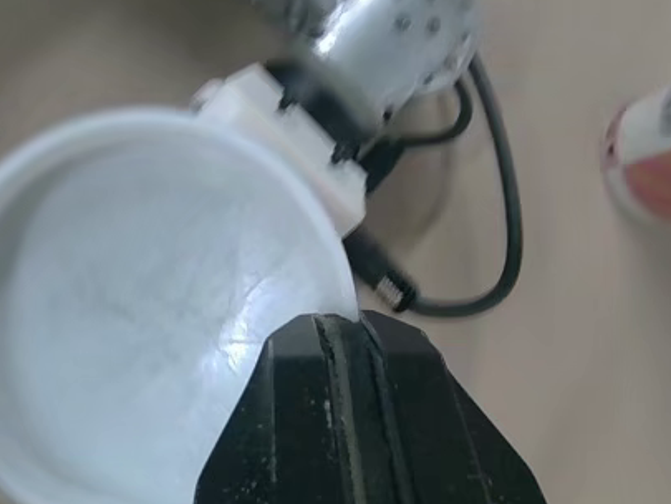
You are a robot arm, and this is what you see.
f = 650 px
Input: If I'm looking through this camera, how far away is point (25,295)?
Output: ~0.098 m
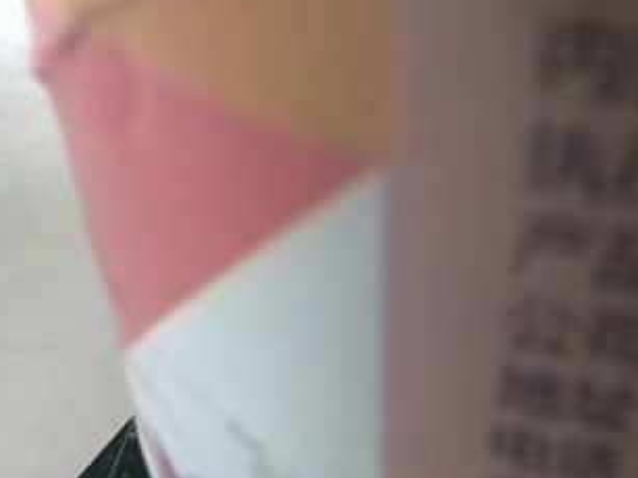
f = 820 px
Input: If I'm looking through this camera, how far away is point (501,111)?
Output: ~0.048 m
